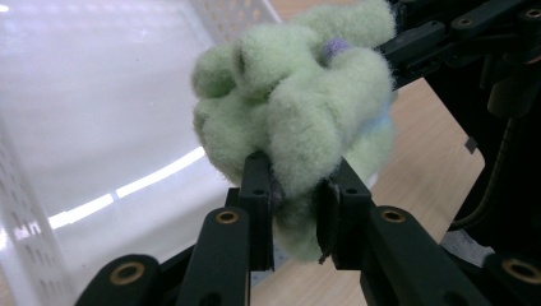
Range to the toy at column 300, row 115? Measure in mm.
79 millimetres or so.

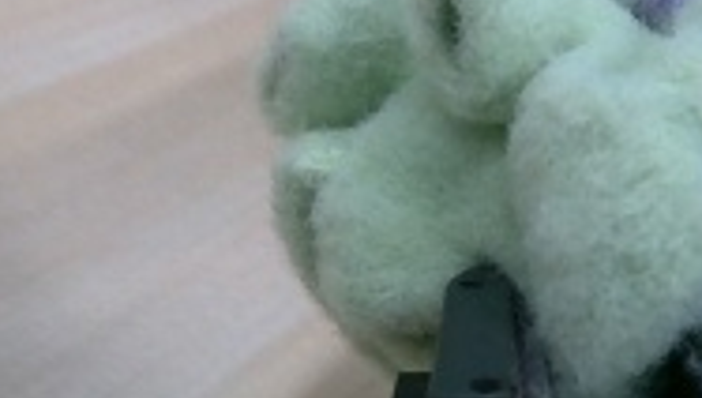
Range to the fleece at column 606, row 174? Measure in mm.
76 millimetres or so.

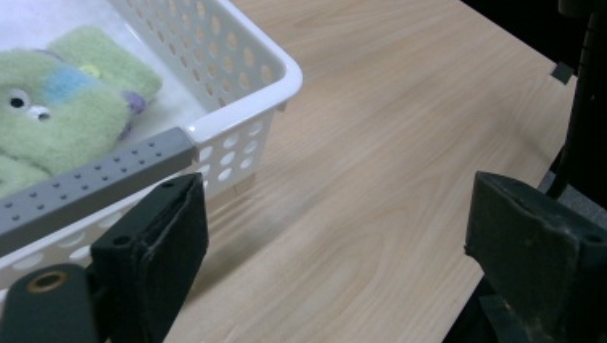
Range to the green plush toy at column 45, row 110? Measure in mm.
163 millimetres or so.

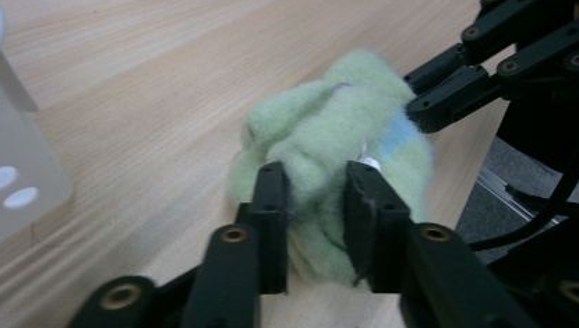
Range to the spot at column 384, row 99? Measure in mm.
126 millimetres or so.

